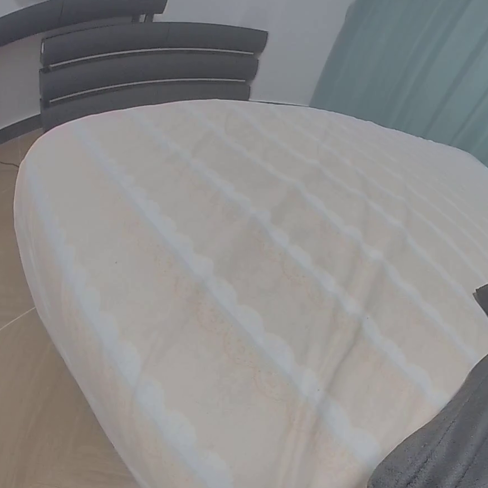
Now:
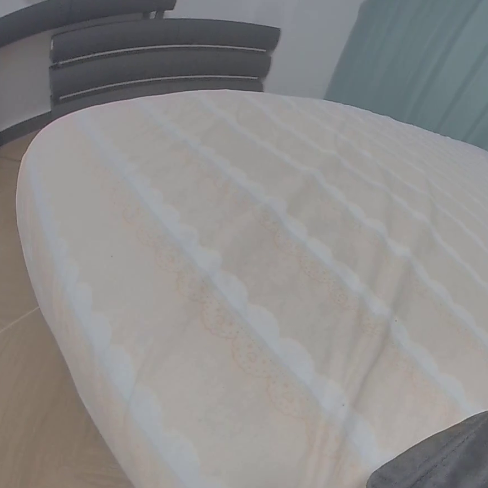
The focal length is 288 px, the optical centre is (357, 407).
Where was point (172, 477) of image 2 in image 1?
[173, 451]
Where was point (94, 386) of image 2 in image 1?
[103, 376]
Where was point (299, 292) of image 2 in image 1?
[281, 294]
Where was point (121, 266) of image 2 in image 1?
[125, 271]
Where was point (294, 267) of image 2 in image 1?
[278, 272]
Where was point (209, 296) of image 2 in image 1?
[203, 298]
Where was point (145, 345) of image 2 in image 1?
[149, 340]
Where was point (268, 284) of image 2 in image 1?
[254, 287]
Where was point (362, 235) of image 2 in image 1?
[340, 242]
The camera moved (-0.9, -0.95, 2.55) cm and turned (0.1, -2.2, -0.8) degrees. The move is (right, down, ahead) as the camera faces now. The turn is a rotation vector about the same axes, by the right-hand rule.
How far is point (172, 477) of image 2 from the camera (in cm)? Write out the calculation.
In image 1: (173, 451)
Lens distortion: too large to triangulate
Estimated depth ≈ 11.5 cm
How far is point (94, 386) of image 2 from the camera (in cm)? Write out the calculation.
In image 1: (103, 376)
Lens distortion: too large to triangulate
Estimated depth ≈ 11.8 cm
